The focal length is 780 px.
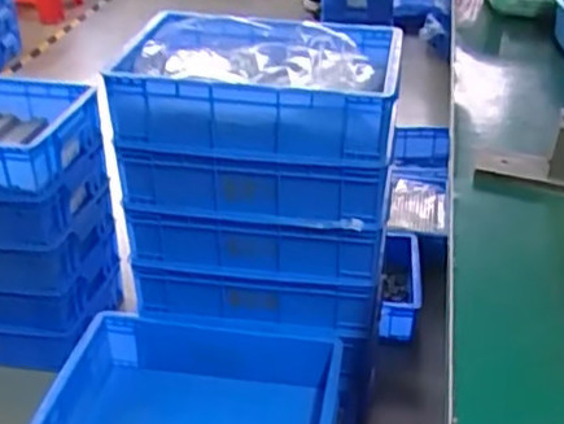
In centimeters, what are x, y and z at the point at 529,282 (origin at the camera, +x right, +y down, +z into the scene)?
(20.5, 5.8, 62.6)

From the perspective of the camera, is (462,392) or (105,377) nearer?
(462,392)

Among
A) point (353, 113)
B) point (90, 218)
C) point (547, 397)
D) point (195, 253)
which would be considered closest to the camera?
point (547, 397)

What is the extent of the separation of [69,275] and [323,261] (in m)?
0.590

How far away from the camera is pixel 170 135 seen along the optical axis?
1123mm

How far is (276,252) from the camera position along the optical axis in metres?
1.195

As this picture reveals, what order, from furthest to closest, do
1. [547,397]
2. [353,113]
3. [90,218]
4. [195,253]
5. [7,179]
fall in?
[90,218], [7,179], [195,253], [353,113], [547,397]

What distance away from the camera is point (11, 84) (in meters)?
1.642

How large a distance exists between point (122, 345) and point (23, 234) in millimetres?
310

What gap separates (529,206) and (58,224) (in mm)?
964

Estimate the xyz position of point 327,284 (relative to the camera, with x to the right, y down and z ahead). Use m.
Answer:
(0.071, 0.114, 1.203)

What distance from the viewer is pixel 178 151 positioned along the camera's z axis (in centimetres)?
113.4

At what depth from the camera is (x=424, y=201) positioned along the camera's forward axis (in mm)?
2011

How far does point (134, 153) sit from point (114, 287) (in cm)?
68.8

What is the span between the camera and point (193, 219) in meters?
1.194

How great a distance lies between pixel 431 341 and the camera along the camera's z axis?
1.667 metres

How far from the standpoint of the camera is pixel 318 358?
1251 mm

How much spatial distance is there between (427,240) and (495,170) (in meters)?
1.047

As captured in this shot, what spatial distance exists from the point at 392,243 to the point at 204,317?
26.90 inches

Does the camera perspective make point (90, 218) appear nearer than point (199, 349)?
No

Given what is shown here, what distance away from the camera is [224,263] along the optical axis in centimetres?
122.9

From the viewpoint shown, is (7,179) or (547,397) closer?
(547,397)

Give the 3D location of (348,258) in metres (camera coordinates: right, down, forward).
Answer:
(0.101, 0.071, 1.172)
